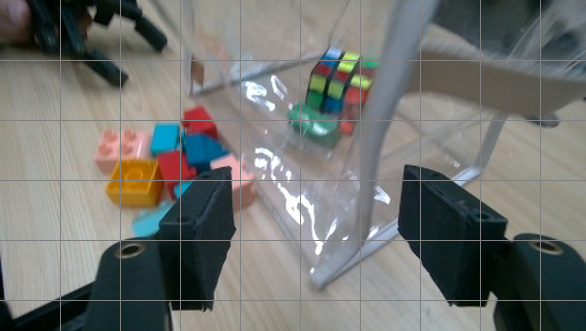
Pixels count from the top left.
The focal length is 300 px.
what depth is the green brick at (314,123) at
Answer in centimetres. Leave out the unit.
27

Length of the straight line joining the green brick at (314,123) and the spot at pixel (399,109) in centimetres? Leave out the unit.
13

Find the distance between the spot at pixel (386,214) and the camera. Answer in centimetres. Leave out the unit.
25

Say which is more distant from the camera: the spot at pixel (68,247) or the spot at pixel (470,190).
spot at pixel (470,190)

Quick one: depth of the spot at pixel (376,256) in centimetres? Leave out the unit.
23

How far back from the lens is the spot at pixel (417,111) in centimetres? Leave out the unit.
34

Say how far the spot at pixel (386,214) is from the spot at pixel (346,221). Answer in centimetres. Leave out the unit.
4

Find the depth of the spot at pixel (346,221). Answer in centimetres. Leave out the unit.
24

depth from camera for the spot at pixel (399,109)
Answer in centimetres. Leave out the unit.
34

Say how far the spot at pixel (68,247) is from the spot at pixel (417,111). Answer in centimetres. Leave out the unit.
35

